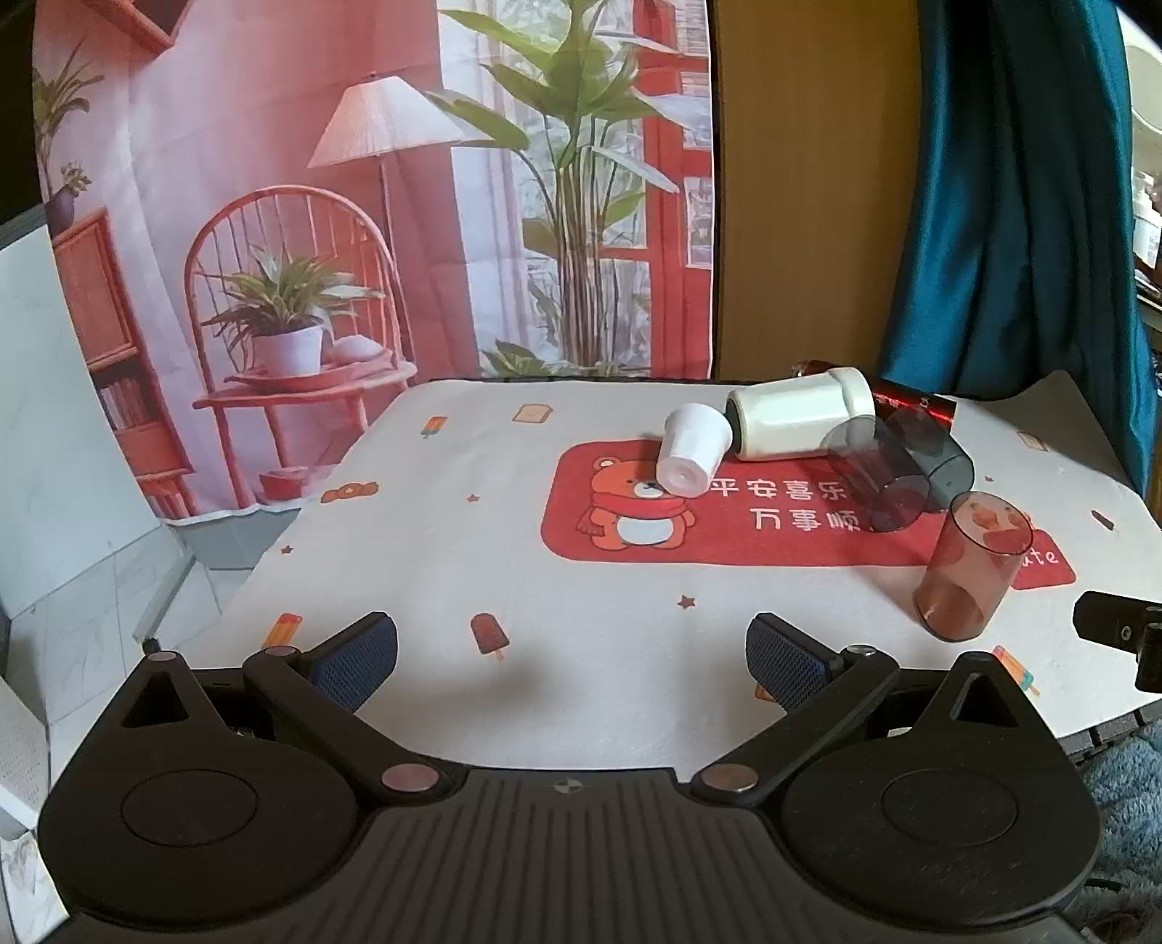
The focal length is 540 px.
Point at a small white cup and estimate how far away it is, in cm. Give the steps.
Pixel: (699, 434)
Opposite edges: (669, 492), (711, 406)
Span in the image = √((711 - 669)² + (492 - 406)²) = 96 px
Actual span ≈ 8.4 cm
Depth = focal length × actual span / span in the image = 540 × 8.4 / 96 = 47.2 cm
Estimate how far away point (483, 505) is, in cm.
46.7
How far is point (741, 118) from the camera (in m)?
0.59
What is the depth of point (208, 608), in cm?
104.5
